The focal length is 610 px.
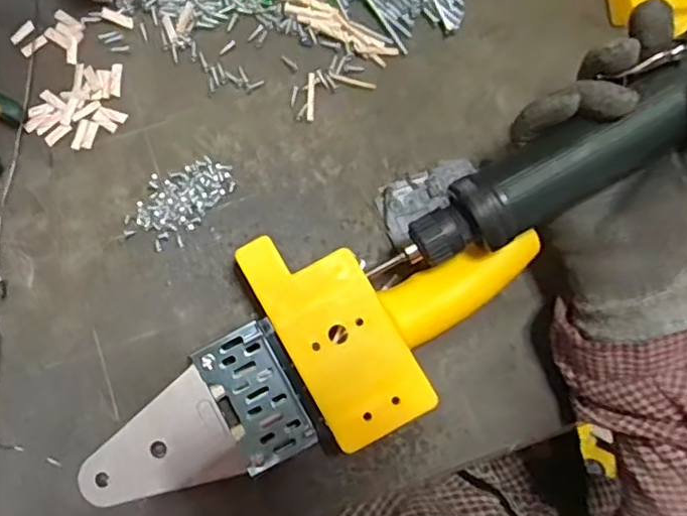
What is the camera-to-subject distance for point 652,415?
14.03 inches

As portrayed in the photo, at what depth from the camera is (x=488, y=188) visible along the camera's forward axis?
334 mm

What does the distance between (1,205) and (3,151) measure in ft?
0.120

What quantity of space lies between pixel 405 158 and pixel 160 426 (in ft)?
0.760

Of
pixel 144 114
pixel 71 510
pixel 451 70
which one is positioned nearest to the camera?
pixel 71 510

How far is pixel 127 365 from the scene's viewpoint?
0.359m

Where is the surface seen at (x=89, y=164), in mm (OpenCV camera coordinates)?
(-166, -61, 375)

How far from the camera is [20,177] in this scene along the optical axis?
1.195 feet

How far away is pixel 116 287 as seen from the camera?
0.365 meters

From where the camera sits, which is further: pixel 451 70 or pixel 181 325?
pixel 451 70

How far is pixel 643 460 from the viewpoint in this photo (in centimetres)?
39.0

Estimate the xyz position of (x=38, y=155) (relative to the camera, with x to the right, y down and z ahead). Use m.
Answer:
(-0.199, -0.067, 0.368)

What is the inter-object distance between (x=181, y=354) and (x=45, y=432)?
9.4 cm

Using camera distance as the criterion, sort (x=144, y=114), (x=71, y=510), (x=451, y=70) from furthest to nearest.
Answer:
1. (x=451, y=70)
2. (x=144, y=114)
3. (x=71, y=510)

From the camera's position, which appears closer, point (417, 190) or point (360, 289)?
point (360, 289)

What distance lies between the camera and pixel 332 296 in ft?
1.138

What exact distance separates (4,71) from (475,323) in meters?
0.349

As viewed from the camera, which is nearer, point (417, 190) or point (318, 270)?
point (318, 270)

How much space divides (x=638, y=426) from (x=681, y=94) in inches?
6.73

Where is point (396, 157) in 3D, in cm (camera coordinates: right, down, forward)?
(3.2, -6.7, 41.9)

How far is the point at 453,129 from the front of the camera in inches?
16.91

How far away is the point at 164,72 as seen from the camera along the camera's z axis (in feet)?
1.297

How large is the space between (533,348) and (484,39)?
8.24 inches
